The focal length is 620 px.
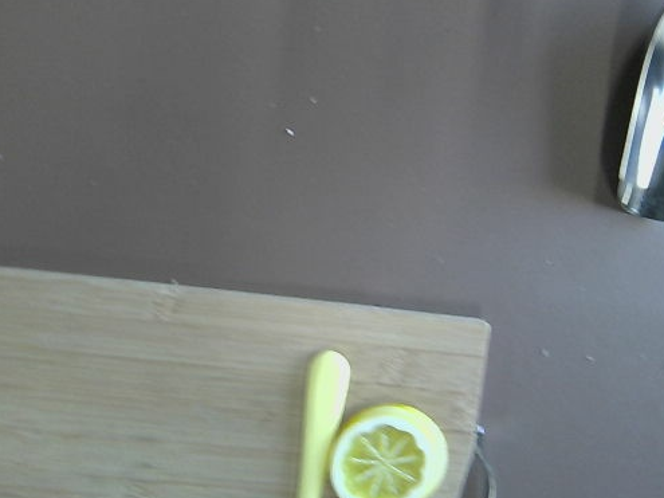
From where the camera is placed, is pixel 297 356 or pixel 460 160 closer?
pixel 297 356

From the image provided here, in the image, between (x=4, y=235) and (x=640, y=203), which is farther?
(x=640, y=203)

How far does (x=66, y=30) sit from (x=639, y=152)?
1.113 ft

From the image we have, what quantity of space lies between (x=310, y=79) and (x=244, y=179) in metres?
0.071

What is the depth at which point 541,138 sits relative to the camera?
380 millimetres

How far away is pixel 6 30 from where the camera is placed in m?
0.345

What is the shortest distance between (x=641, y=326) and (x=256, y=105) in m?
0.272

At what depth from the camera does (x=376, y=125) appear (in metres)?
0.369

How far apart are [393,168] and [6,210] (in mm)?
225

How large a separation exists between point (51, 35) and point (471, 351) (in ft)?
0.991

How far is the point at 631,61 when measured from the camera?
0.384 m

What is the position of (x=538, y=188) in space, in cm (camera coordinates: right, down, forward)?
(12.6, -3.7, 38.0)

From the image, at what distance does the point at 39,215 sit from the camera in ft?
1.151

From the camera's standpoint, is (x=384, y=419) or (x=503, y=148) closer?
(x=384, y=419)

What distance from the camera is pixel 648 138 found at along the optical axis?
361 millimetres

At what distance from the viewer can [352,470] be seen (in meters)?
0.345

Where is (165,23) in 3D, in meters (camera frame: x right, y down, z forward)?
(-0.097, -0.131, 0.355)

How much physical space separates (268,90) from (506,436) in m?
0.252

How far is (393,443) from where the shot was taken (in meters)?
0.347

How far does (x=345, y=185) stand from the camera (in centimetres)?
36.8

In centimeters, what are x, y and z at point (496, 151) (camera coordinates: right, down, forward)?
(10.0, -6.0, 37.7)
